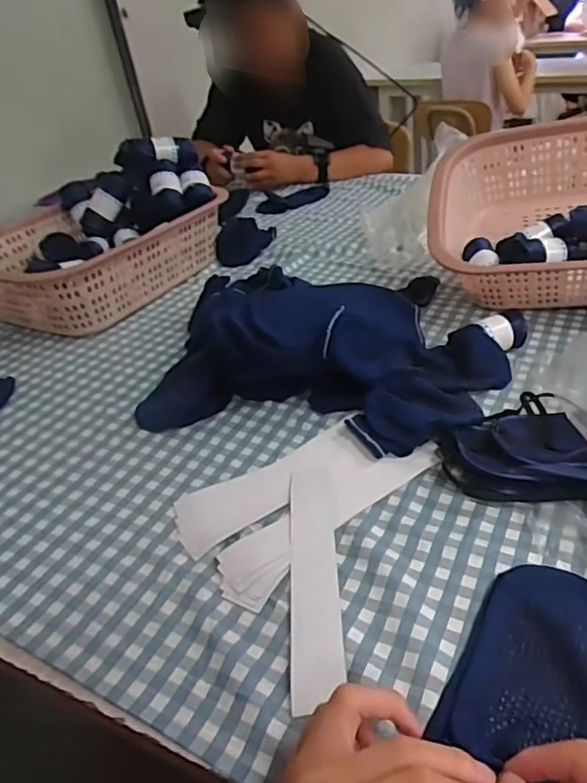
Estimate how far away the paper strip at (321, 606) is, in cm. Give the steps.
Edges: (315, 466), (315, 709)
Real size: about 18.2 cm
Size in the image = 709 - 466 = 243 px
Focal length: about 580 px
Depth = focal length * real size / size in the image = 580 * 18.2 / 243 = 43.4 cm
